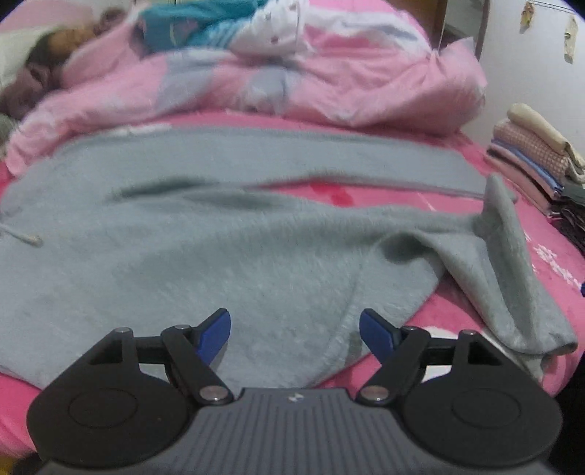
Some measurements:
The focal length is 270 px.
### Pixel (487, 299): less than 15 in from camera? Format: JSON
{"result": true}

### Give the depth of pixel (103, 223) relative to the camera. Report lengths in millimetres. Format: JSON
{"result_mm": 205}

